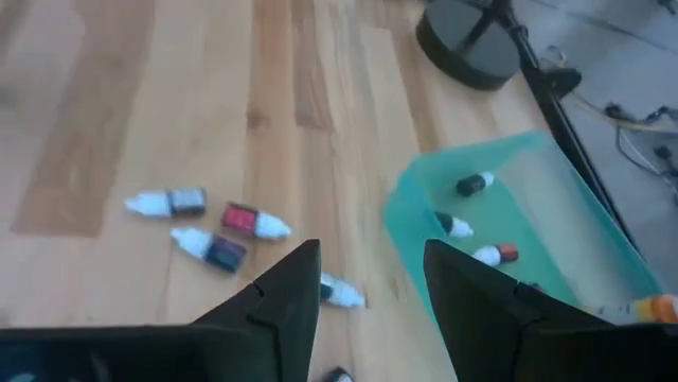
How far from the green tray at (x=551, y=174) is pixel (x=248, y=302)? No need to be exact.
I get 37 centimeters.

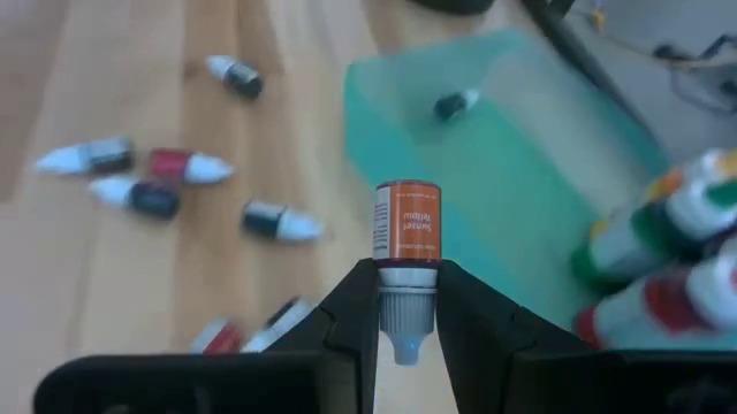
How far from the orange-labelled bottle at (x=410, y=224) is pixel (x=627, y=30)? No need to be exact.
I get 311 centimeters.

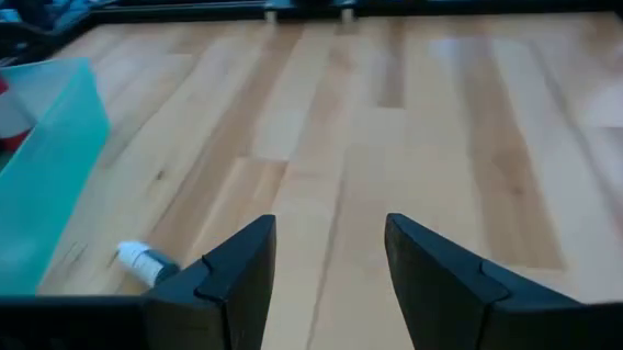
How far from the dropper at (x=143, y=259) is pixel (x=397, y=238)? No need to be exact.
I get 17 centimeters.

